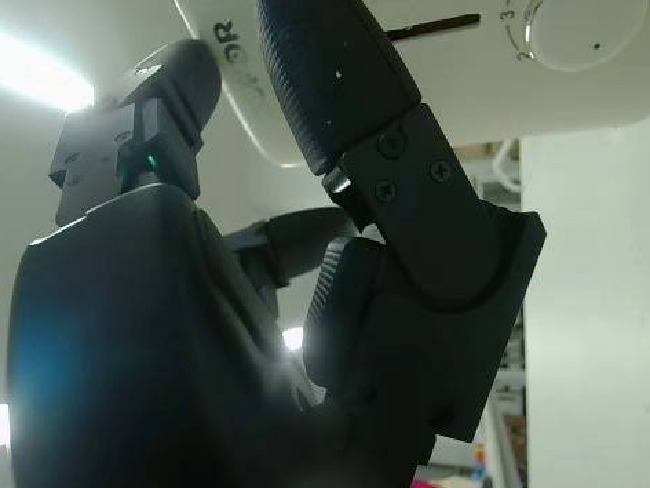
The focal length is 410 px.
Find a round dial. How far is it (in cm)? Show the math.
Position in the image: (576, 18)
Edges: (526, 24), (643, 24)
Apparent size = 643 - 526 = 117 px
Real size ~ 2.9 cm
Depth = focal length * real size / apparent size = 410 * 2.9 / 117 = 10.2 cm
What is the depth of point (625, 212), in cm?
21.0
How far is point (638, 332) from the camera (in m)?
0.199
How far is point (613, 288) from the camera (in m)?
0.232
